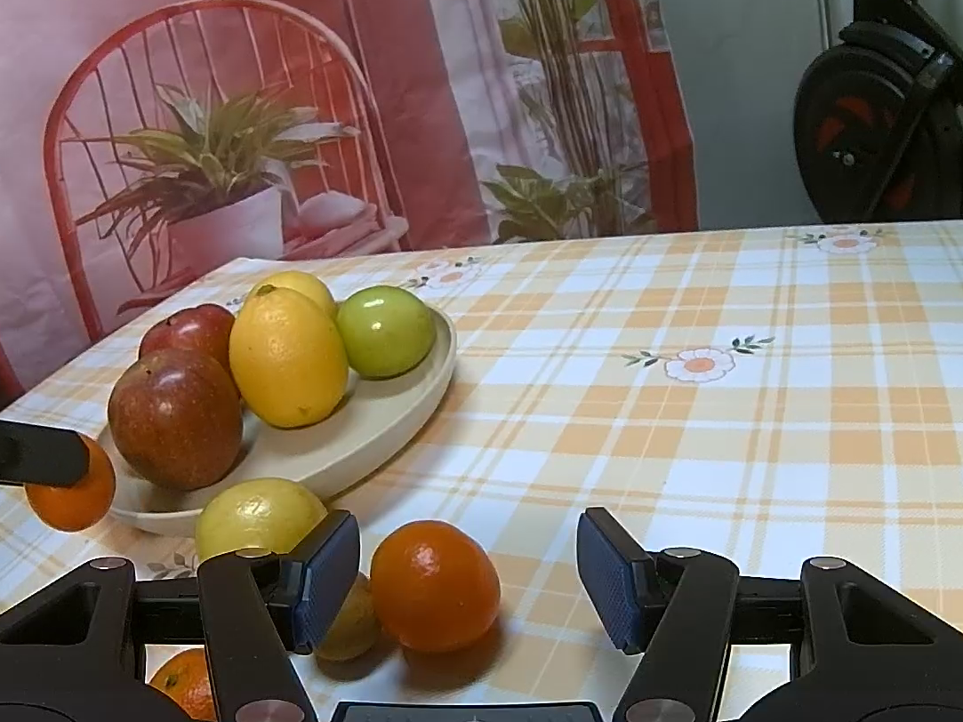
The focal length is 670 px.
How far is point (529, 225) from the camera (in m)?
0.928
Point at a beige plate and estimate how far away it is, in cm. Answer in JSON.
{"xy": [336, 469], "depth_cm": 24.1}
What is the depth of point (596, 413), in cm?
26.8
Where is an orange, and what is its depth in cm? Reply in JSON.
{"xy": [435, 585], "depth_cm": 16.7}
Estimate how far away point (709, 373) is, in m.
0.272
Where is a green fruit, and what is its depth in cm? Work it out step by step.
Position in the image: (386, 324)
Endpoints: (373, 287), (402, 373)
Apparent span = sqrt((402 - 373)^2 + (373 - 287)^2) = 91 px
Actual span ≈ 4.6 cm
Depth = focal length * actual span / apparent span = 670 * 4.6 / 91 = 33.9 cm
